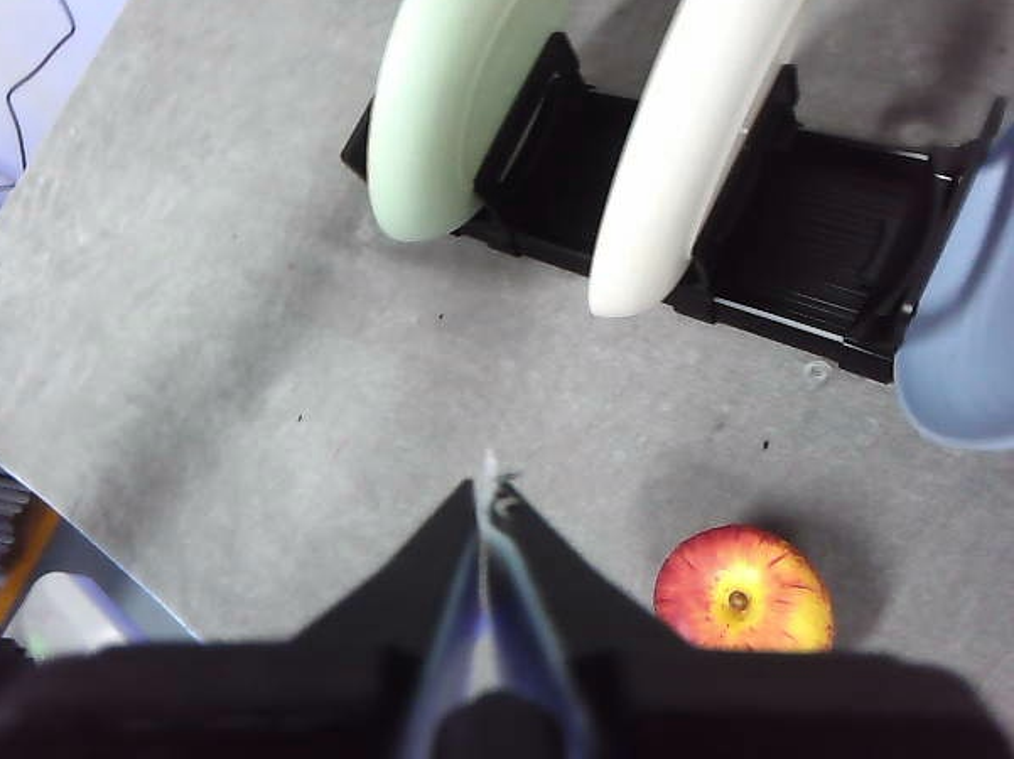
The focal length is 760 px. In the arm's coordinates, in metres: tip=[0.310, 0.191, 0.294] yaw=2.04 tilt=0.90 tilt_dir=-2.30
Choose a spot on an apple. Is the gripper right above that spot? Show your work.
Apple: pixel (734, 589)
Going straight down, the gripper lands at: (699, 628)
Offset right in the image: about 0.017 m
Offset up in the image: about 0.015 m
Image right, in the arm's axes = (cos(yaw), sin(yaw)) = (cos(2.04), sin(2.04)) = (-0.452, 0.892)
Image up, in the arm's axes = (-sin(yaw), cos(yaw)) = (-0.892, -0.452)
Move = offset right * image right + offset up * image up = 0.017 * (-0.452, 0.892) + 0.015 * (-0.892, -0.452) = (-0.021, 0.008) m
New position = tip + move = (0.310, 0.191) + (-0.021, 0.008) = (0.289, 0.199) m
Length of the move = sqrt((-0.021)^2 + 0.008^2) = 0.022 m
Lined up (within 0.02 m)? 0.022 >= 0.02, so no
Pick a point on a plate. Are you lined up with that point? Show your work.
Plate: pixel (480, 12)
Going straight down, the gripper lands at: (699, 628)
Offset right in the image: about -0.051 m
Offset up in the image: about 0.256 m
Image right, in the arm's axes = (cos(yaw), sin(yaw)) = (cos(2.04), sin(2.04)) = (-0.452, 0.892)
Image up, in the arm's axes = (-sin(yaw), cos(yaw)) = (-0.892, -0.452)
Move = offset right * image right + offset up * image up = -0.051 * (-0.452, 0.892) + 0.256 * (-0.892, -0.452) = (-0.205, -0.161) m
New position = tip + move = (0.310, 0.191) + (-0.205, -0.161) = (0.105, 0.030) m
Length of the move = sqrt((-0.205)^2 + (-0.161)^2) = 0.261 m
Lined up (within 0.02 m)? 0.261 >= 0.02, so no
